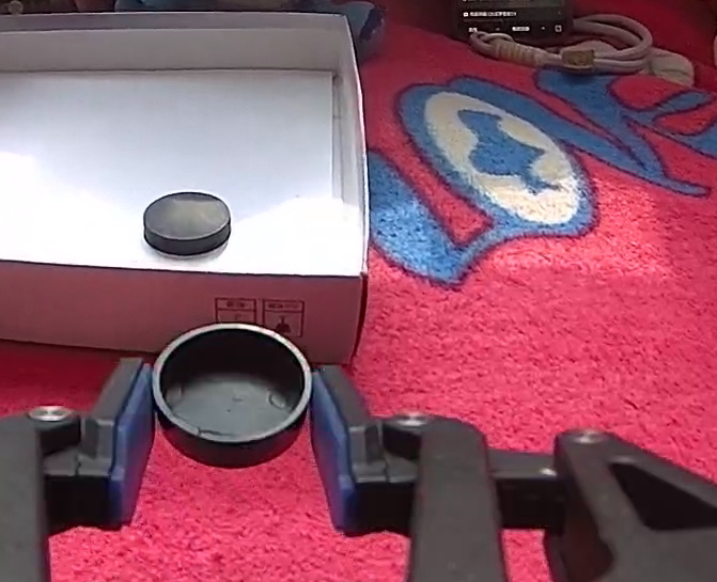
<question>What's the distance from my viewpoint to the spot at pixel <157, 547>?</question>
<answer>7.6 in</answer>
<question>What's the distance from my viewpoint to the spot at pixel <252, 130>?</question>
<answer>14.4 in</answer>
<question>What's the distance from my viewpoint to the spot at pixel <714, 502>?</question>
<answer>3.1 in</answer>
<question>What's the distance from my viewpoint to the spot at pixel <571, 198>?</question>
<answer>13.2 in</answer>
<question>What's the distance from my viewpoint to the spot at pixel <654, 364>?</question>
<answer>10.0 in</answer>
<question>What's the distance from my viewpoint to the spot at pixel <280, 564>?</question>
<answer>7.6 in</answer>
